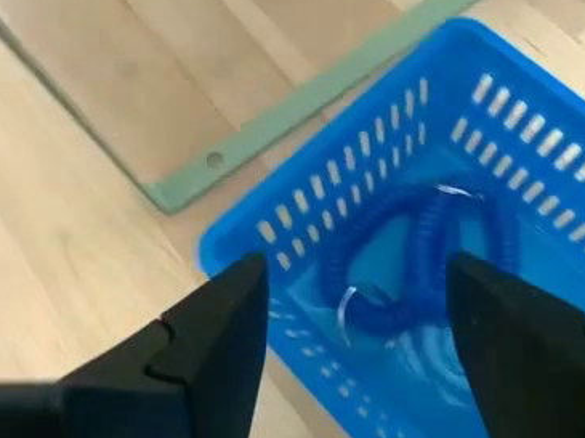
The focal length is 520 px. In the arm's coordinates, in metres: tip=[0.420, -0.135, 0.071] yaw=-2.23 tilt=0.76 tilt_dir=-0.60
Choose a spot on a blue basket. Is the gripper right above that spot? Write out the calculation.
Blue basket: pixel (558, 206)
Going straight down, the gripper lands at: (357, 328)
Error right in the image ≈ 0.071 m
Error up in the image ≈ 0.040 m
Image right, in the arm's axes = (cos(yaw), sin(yaw)) = (cos(-2.23), sin(-2.23)) = (-0.612, -0.790)
Image up, in the arm's axes = (-sin(yaw), cos(yaw)) = (0.790, -0.612)
Move = error right × image right + error up × image up = 0.071 × (-0.612, -0.790) + 0.040 × (0.790, -0.612) = (-0.012, -0.081) m
Target = tip + move = (0.420, -0.135) + (-0.012, -0.081) = (0.408, -0.216) m
Length of the move = √((-0.012)² + (-0.081)²) = 0.082 m
Lined up (within 0.02 m)? 0.082 ≥ 0.02, so no
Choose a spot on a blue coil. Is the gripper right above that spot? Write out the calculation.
Blue coil: pixel (422, 262)
Going straight down, the gripper lands at: (357, 328)
Error right in the image ≈ 0.024 m
Error up in the image ≈ 0.023 m
Image right, in the arm's axes = (cos(yaw), sin(yaw)) = (cos(-2.23), sin(-2.23)) = (-0.612, -0.790)
Image up, in the arm's axes = (-sin(yaw), cos(yaw)) = (0.790, -0.612)
Move = error right × image right + error up × image up = 0.024 × (-0.612, -0.790) + 0.023 × (0.790, -0.612) = (0.003, -0.033) m
Target = tip + move = (0.420, -0.135) + (0.003, -0.033) = (0.423, -0.168) m
Length of the move = √(0.003² + (-0.033)²) = 0.033 m
Lined up (within 0.02 m)? 0.033 ≥ 0.02, so no
